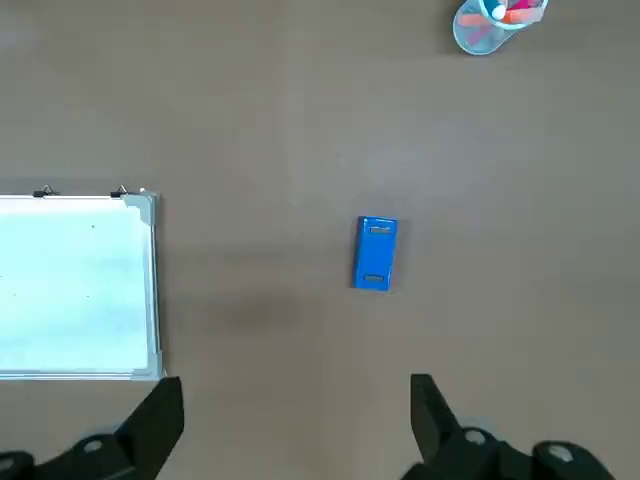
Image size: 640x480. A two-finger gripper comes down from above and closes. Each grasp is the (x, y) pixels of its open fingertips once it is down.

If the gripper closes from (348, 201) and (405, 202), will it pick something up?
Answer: No

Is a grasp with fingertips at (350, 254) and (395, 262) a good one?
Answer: Yes

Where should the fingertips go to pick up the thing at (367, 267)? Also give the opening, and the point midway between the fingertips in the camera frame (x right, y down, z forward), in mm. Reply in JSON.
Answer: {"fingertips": [[349, 249], [397, 254]], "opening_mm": 75, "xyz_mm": [80, 16, 598]}

